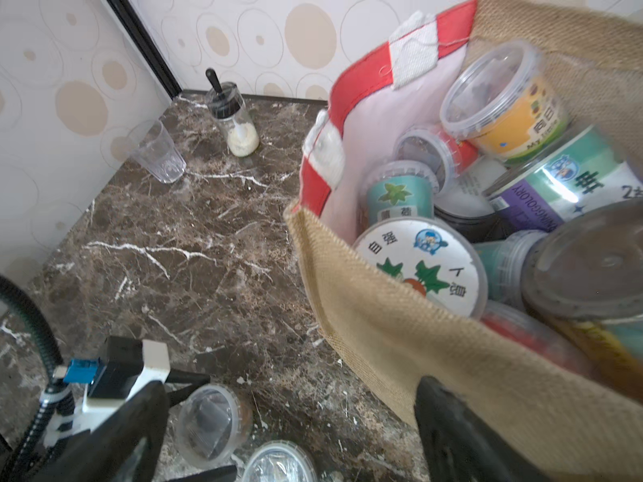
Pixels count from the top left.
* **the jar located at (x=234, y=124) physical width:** 60 mm
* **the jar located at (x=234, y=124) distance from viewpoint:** 483 mm
